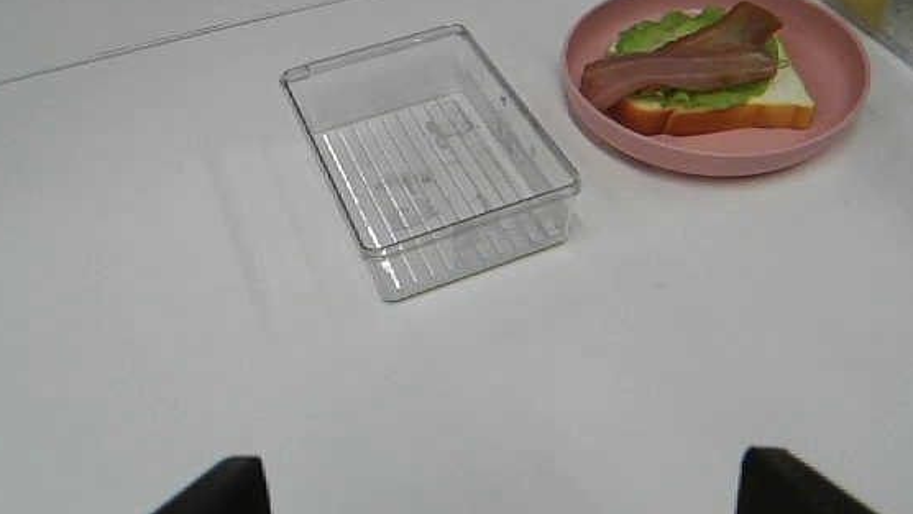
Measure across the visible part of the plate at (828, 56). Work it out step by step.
Physical span ≈ 20.3 cm
Opposite edges: (565, 78), (869, 78)
Span in the image = 869 − 565 = 304 px
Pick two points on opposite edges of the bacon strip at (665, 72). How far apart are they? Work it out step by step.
Physical span ≈ 12.5 cm
Opposite edges: (582, 87), (767, 54)
Span in the image = √((767 − 582)² + (87 − 54)²) = 188 px
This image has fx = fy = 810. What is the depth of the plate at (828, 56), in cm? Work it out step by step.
Distance = focal length × physical span ÷ span in the image = 810 × 20.3 ÷ 304 = 54.1 cm
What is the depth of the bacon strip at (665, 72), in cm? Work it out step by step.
Distance = focal length × physical span ÷ span in the image = 810 × 12.5 ÷ 188 = 53.9 cm
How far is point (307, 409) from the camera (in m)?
0.428
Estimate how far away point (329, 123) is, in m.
0.578
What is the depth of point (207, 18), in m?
0.683
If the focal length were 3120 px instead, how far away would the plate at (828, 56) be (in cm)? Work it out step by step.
Distance = focal length × physical span ÷ span in the image = 3120 × 20.3 ÷ 304 = 208.3 cm
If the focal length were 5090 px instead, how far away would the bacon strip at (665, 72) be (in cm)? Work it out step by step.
Distance = focal length × physical span ÷ span in the image = 5090 × 12.5 ÷ 188 = 338.4 cm
